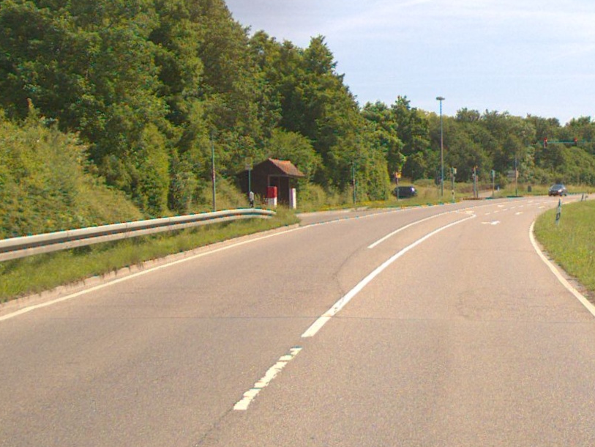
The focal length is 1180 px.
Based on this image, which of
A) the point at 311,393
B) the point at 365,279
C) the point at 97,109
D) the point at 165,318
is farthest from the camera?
the point at 97,109

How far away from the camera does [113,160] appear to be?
4178cm

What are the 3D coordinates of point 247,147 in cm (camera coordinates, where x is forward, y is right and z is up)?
(7030, -292, 425)

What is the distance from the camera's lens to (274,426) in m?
7.65

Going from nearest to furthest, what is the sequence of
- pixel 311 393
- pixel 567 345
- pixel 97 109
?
pixel 311 393, pixel 567 345, pixel 97 109

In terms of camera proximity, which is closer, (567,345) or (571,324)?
(567,345)

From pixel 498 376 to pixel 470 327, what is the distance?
11.2ft

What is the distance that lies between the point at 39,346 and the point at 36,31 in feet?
110

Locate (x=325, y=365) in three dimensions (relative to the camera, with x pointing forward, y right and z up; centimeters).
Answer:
(1042, 25, -118)

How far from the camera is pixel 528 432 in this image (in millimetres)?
7483

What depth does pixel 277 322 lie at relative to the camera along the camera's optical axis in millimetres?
13645

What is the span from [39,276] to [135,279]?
2723 mm

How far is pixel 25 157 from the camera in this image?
31.2m

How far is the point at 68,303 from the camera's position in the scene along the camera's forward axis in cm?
1685

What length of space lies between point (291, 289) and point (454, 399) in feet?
32.4

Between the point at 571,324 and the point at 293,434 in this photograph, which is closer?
the point at 293,434

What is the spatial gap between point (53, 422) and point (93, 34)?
111 ft

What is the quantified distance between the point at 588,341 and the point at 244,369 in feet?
12.7

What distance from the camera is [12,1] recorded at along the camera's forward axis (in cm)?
4148

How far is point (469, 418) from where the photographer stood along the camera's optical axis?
784 centimetres

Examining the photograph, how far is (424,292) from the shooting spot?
702 inches

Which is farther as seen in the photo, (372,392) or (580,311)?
(580,311)

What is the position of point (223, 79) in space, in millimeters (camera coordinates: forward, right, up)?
(68297, -4143, 7804)
